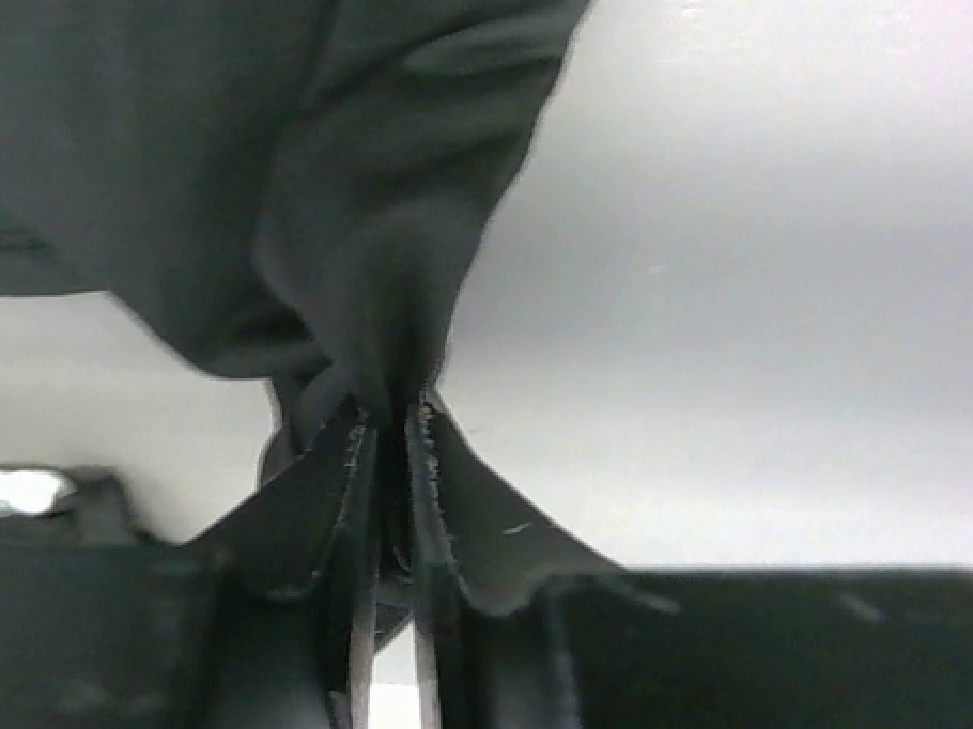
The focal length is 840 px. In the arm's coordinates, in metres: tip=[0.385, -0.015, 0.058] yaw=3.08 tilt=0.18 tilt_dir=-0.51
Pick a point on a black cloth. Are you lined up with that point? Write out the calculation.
Black cloth: at (208, 54)
Where the gripper would land: (426, 257)
Offset right in the picture ≈ -0.041 m
Offset up in the picture ≈ 0.045 m
Picture right, in the arm's axes = (cos(yaw), sin(yaw)) = (cos(3.08), sin(3.08)) = (-0.998, 0.062)
Picture up, in the arm's axes = (-sin(yaw), cos(yaw)) = (-0.062, -0.998)
Move = offset right × picture right + offset up × picture up = -0.041 × (-0.998, 0.062) + 0.045 × (-0.062, -0.998) = (0.038, -0.047) m
Target = tip + move = (0.385, -0.015) + (0.038, -0.047) = (0.423, -0.062) m
Length of the move = √(0.038² + (-0.047)²) = 0.060 m
Lined up (within 0.02 m)? 0.060 ≥ 0.02, so no
